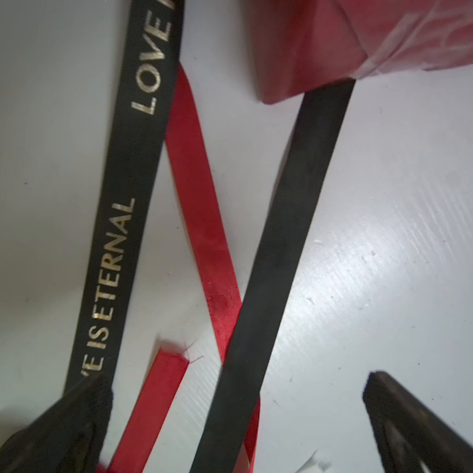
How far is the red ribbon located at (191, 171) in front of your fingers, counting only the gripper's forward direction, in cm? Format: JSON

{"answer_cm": 7.7}

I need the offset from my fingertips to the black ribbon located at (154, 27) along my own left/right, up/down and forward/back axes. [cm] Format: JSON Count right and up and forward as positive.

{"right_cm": -4.1, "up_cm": 11.5, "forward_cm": 9.2}

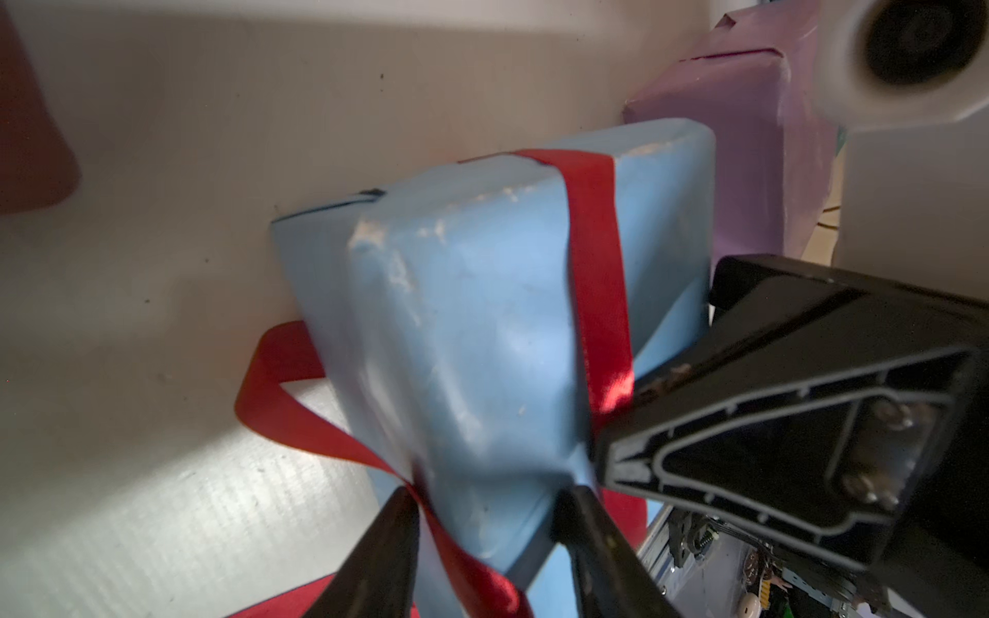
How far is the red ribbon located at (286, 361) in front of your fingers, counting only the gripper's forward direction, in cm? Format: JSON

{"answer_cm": 3.2}

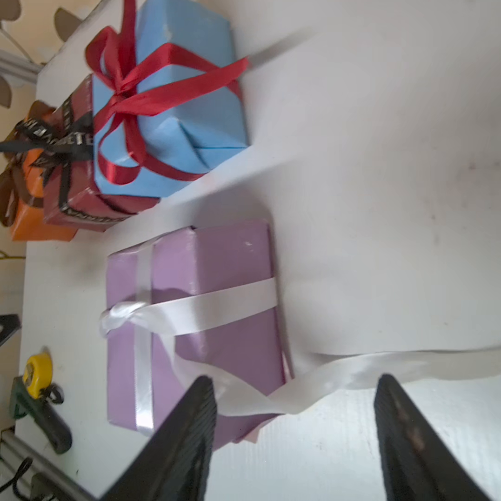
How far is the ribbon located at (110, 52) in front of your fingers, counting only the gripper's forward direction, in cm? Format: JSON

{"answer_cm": 24.4}

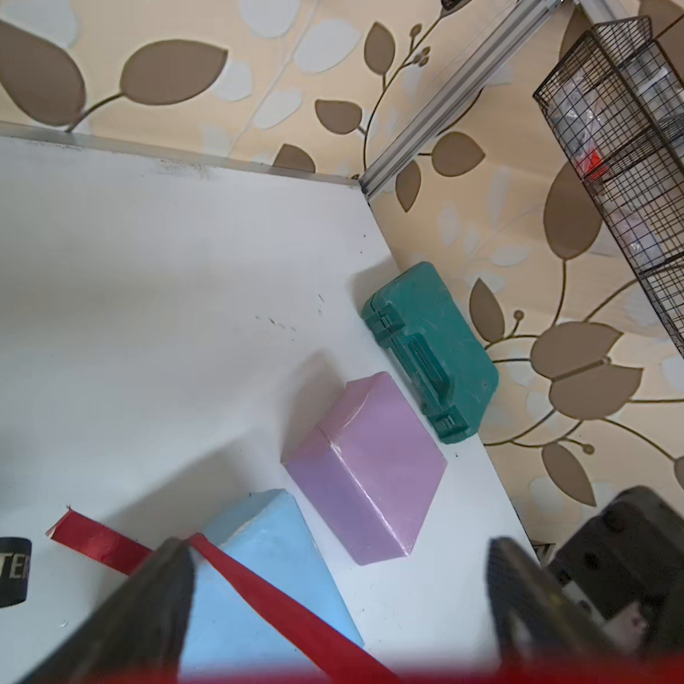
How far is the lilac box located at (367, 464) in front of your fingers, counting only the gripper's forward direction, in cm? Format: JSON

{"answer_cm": 21.7}

